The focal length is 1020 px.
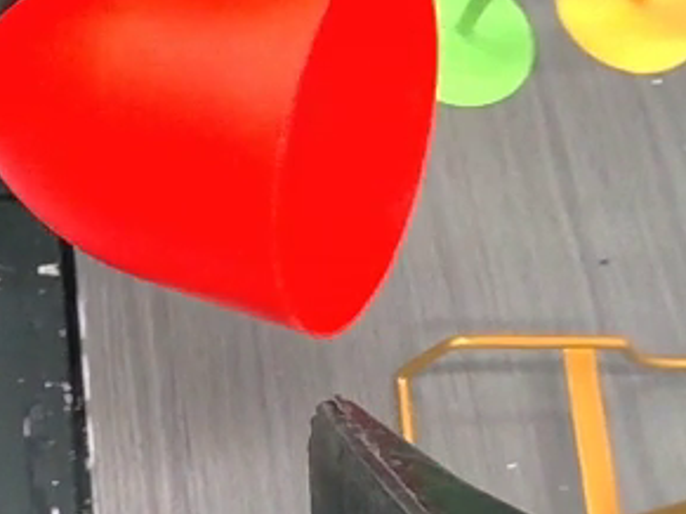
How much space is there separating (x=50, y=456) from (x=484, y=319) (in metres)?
0.198

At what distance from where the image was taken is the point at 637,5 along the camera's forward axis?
54.8cm

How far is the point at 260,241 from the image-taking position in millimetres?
189

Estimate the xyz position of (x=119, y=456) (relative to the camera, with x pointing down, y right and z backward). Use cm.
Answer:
(8.1, -9.2, -40.5)

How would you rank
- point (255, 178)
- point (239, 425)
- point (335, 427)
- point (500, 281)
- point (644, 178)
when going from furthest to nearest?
point (644, 178), point (500, 281), point (239, 425), point (255, 178), point (335, 427)

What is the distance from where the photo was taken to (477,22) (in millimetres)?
523

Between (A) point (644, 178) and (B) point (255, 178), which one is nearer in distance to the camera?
(B) point (255, 178)

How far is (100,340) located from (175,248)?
0.767 feet

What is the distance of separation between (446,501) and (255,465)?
1.063ft

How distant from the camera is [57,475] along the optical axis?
0.396 metres

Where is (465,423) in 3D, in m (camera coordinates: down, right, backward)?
(0.071, 0.049, -0.447)

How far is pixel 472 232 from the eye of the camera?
48.2cm

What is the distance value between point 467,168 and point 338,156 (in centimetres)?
25.8

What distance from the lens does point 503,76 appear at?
516 mm

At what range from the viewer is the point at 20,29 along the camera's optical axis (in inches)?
8.56

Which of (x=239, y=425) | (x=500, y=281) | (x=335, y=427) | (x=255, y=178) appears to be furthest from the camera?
(x=500, y=281)

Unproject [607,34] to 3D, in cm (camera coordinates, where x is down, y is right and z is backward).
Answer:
(-10.8, 12.4, -53.9)

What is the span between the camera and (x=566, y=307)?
47.9cm

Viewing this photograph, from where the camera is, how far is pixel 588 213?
500 millimetres

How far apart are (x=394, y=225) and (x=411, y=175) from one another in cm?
1.3

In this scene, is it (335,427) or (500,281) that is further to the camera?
(500,281)

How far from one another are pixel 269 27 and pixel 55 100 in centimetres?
5.0
